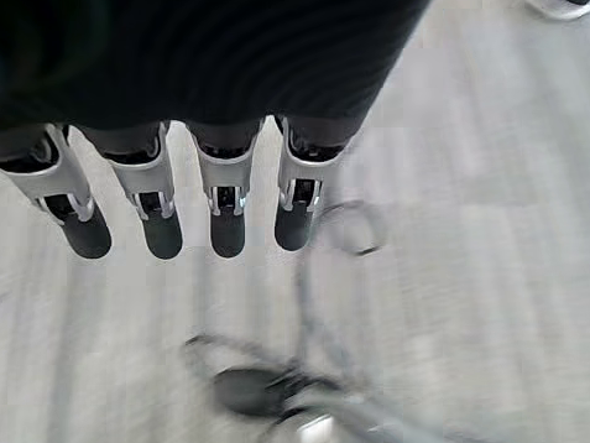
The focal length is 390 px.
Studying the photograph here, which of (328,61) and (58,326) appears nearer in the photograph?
(328,61)

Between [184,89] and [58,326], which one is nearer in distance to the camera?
[184,89]

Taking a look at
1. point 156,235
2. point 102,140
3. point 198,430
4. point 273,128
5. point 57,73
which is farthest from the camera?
point 273,128

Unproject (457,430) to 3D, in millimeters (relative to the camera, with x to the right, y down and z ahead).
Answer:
(182, 237, 441)

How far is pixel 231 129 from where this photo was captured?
0.083m

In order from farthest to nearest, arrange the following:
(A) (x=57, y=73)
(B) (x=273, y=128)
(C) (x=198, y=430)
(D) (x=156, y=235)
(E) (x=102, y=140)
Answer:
(B) (x=273, y=128) > (C) (x=198, y=430) > (D) (x=156, y=235) > (E) (x=102, y=140) > (A) (x=57, y=73)

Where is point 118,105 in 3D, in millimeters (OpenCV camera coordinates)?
(-32, -21, 70)

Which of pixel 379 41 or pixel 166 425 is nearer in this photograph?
pixel 379 41

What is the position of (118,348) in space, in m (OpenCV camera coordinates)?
(-0.233, 0.167, 0.485)

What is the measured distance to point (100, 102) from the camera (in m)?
0.068

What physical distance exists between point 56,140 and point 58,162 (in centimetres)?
1.1

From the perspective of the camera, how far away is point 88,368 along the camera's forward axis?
1.565 ft

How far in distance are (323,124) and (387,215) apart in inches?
19.14

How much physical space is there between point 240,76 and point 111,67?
0.069ft

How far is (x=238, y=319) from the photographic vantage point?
49.7cm

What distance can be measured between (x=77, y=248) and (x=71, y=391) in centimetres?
43.9

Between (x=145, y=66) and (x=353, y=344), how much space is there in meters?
0.464

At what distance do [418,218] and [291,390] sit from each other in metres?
0.287

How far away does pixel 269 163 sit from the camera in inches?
23.11

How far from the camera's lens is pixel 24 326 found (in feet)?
1.633

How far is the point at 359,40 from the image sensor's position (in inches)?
2.64

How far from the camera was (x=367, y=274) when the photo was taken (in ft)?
1.706

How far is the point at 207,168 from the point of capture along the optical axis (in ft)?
0.406
